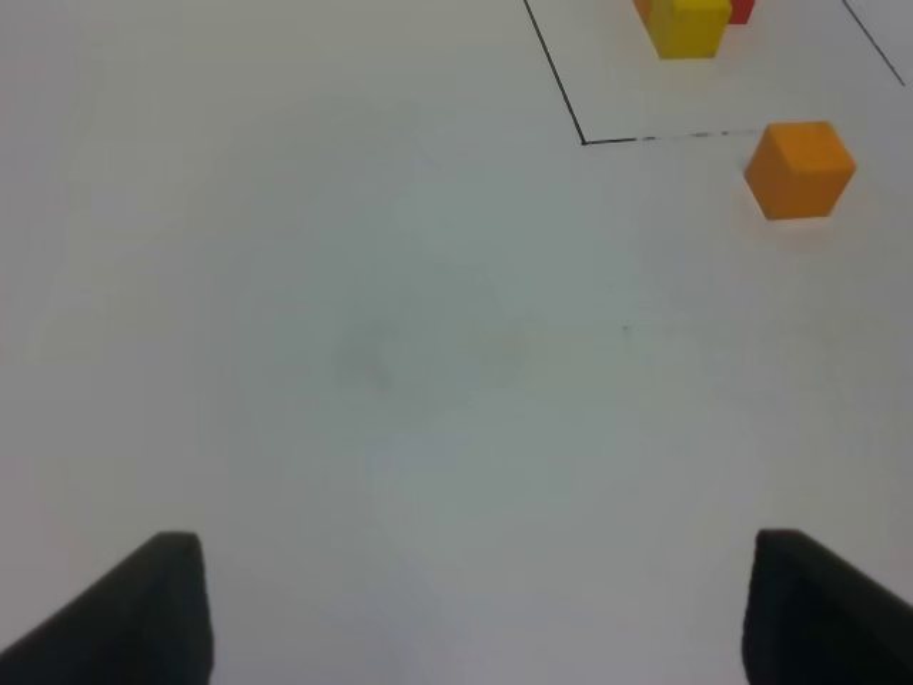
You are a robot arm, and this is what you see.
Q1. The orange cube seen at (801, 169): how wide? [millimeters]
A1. Close to 62 mm.

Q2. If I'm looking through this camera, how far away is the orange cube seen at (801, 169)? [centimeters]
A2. The camera is 48.3 cm from the orange cube seen at (801, 169).

